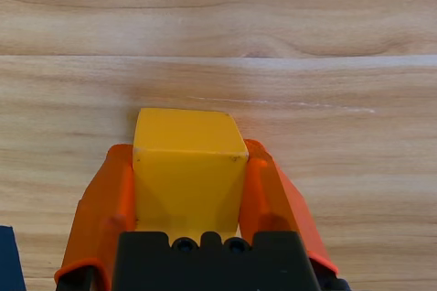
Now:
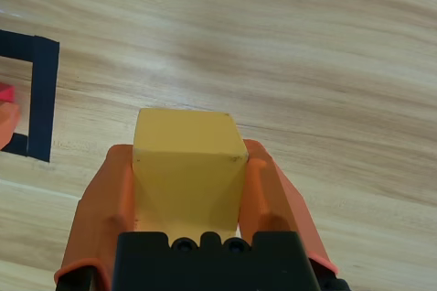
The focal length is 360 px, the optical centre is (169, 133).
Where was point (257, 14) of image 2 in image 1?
[295, 146]
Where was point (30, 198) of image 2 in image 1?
out of view
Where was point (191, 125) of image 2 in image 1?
moved
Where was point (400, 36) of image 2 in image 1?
out of view
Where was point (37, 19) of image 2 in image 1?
out of view
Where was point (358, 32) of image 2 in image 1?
out of view
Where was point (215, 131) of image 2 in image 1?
moved
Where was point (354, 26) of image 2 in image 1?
out of view
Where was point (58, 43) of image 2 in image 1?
[10, 228]
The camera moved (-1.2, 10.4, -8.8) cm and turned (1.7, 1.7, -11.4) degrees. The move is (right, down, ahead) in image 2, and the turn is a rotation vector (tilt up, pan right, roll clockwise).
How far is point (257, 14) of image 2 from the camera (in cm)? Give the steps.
Match in image 1: (295, 146)
Lens distortion: small
Corrected for the turn = (295, 146) rotated by (-1.7, -1.7, 11.4) degrees = (277, 180)
Disparity in y = 180 - 14 = 166 px
Pixels from centre = 180 - 133 = 47 px
Depth = (focal length · move down - pixels from centre · move ahead) / disparity = (360 · 10.4 - 47 · (-8.8)) / 166 = (3744 - (-413.6)) / 166 = 4157.6 / 166 = 25.0 cm
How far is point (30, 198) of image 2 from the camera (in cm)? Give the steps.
Match in image 1: out of view, so can't triangulate
Estimated depth ≈ 31.9 cm
